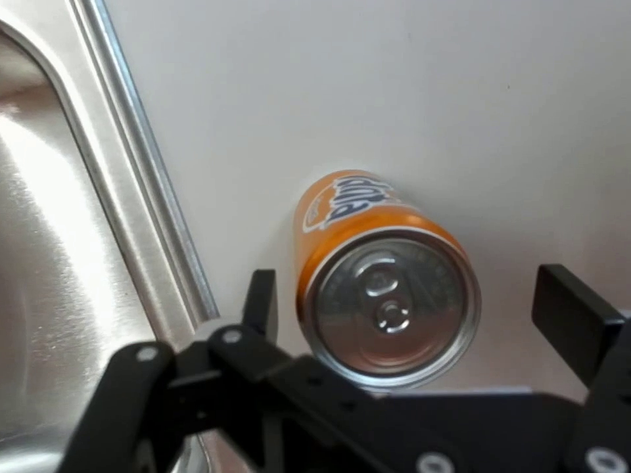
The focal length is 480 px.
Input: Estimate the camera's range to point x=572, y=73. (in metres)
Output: 0.235 m
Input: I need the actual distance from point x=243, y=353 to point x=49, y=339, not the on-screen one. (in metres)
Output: 0.314 m
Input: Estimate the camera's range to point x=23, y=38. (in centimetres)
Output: 20.7 cm
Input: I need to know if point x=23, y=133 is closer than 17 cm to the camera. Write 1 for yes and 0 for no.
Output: 0
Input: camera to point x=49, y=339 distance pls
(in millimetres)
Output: 360 mm
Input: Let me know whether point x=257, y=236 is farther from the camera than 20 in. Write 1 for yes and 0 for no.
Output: 0
